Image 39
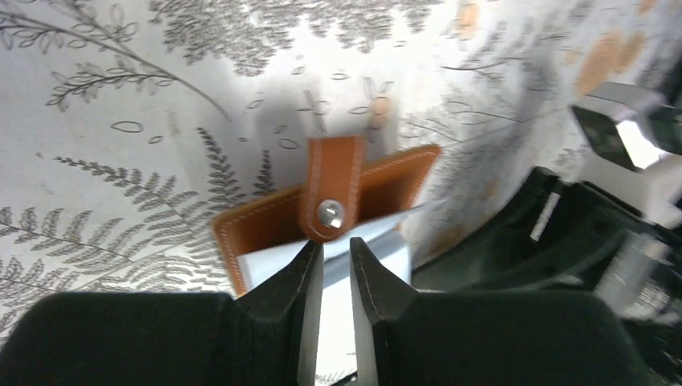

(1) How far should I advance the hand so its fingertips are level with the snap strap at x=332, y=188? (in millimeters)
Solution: 7 millimetres
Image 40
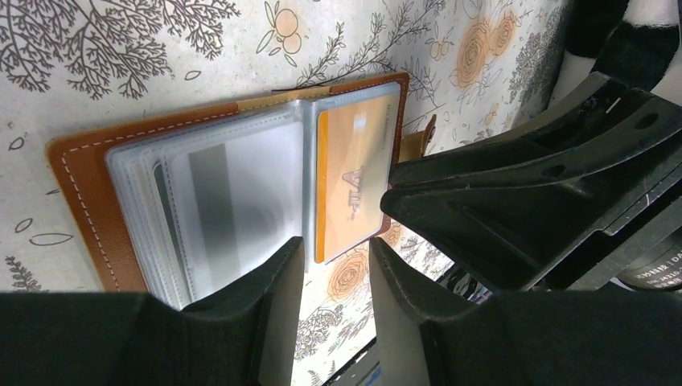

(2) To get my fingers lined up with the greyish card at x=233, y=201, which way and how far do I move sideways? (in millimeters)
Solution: 39 millimetres left
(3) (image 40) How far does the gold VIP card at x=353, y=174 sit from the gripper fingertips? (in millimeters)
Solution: 42 millimetres
